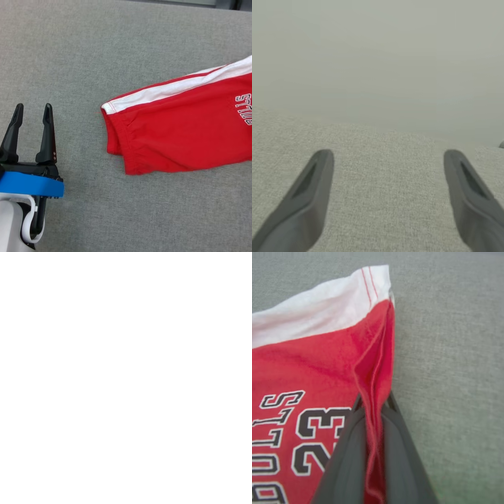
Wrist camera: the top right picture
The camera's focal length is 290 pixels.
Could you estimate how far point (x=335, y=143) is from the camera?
32.9 centimeters

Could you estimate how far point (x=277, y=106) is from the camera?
72.1 centimeters

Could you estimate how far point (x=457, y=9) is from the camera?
56.5 centimeters

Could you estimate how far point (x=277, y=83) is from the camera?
69.5 centimeters

